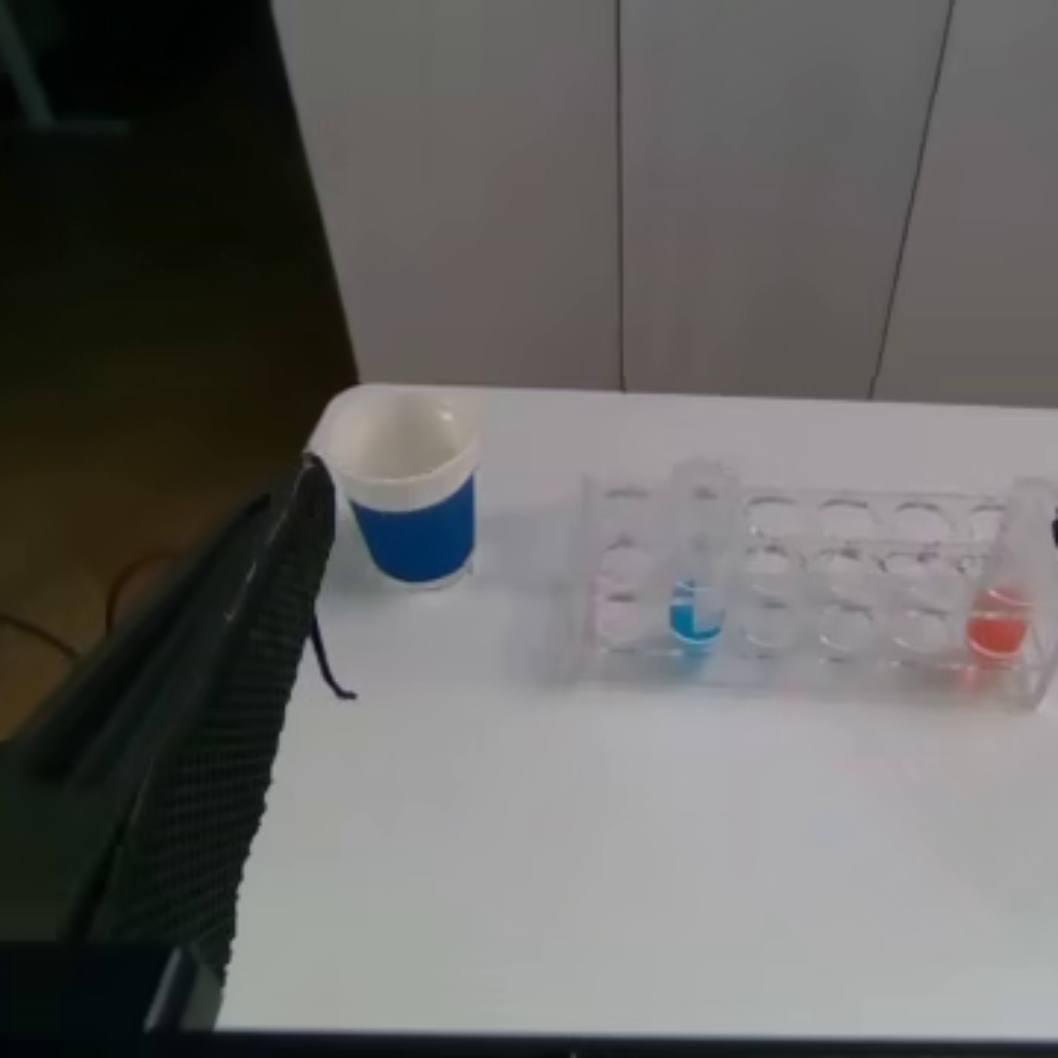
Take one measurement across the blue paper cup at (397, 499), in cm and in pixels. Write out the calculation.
True size ≈ 10.3 cm
Opposite edges: (395, 579), (401, 391)
Apparent size = √((401 − 395)² + (579 − 391)²) = 188 px
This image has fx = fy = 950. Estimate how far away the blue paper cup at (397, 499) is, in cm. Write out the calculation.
Distance = focal length × true size ÷ apparent size = 950 × 10.3 ÷ 188 = 52.0 cm
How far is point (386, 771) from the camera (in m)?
0.456
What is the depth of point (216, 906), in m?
0.083
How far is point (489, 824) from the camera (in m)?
0.435
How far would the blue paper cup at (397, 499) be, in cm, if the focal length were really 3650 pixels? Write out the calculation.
Distance = focal length × true size ÷ apparent size = 3650 × 10.3 ÷ 188 = 200.0 cm
